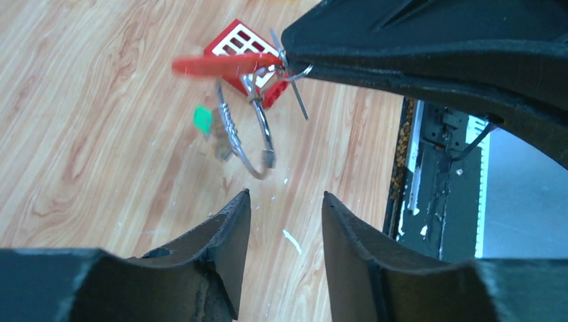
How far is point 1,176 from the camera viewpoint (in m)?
0.287

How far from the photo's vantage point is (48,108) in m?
0.313

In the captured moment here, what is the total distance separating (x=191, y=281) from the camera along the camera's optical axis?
0.209 feet

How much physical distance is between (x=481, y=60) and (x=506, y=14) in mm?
19

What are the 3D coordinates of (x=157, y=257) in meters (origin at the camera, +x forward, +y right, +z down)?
(0.068, -0.031, 0.022)

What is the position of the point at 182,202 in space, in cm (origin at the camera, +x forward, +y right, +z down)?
(32.1, -11.9, 4.3)

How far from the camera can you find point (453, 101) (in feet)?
0.334

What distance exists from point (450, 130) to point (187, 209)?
375 mm

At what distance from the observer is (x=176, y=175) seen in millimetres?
327

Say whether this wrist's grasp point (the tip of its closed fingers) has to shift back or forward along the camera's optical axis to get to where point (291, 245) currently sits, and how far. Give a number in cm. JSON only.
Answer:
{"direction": "forward", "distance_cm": 18.8}

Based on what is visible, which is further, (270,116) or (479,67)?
(270,116)

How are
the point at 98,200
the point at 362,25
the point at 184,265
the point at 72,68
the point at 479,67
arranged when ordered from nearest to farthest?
the point at 184,265 → the point at 479,67 → the point at 362,25 → the point at 98,200 → the point at 72,68

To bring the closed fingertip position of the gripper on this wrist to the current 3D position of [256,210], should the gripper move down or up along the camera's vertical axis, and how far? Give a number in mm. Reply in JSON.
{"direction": "down", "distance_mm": 37}

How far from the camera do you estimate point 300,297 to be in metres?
0.325

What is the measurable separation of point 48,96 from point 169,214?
0.613 feet

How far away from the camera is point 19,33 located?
0.326m

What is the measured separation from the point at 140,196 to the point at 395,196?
32.0 cm

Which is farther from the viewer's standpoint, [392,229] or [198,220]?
[392,229]

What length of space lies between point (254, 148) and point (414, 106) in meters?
0.254

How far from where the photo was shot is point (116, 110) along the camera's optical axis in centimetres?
33.0

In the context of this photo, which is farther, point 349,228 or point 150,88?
point 150,88

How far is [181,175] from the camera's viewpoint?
1.077ft

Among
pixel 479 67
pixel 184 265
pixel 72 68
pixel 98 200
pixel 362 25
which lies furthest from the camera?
pixel 72 68

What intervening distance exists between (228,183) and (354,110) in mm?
201

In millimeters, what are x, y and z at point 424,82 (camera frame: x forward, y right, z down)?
(99, 46, -28)

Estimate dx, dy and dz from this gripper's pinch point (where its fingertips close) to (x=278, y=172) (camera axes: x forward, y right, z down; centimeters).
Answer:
(20.7, -1.1, -0.6)

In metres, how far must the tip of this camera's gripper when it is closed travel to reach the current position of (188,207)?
0.207
